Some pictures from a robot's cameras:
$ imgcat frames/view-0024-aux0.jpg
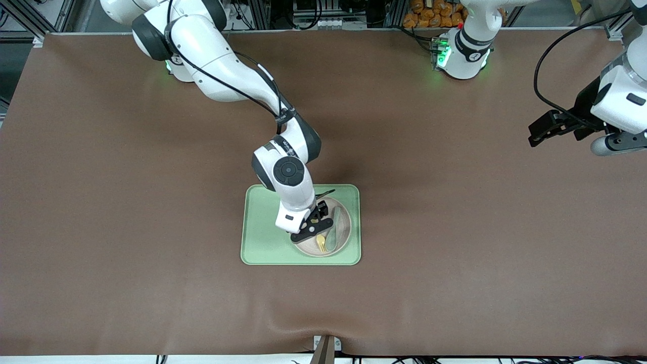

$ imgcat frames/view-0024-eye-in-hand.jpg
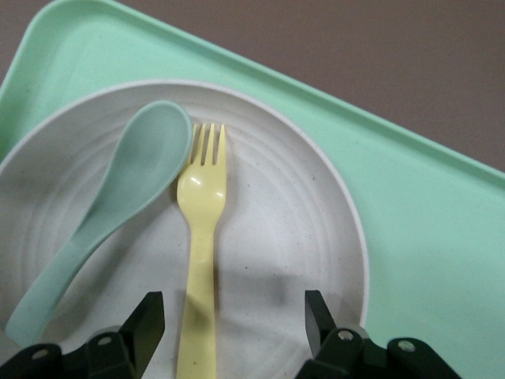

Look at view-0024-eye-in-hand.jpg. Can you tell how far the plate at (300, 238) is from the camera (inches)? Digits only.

6.7

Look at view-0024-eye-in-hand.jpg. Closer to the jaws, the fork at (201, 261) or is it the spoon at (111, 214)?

fork

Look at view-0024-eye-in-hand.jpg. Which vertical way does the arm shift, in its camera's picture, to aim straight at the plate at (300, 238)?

up

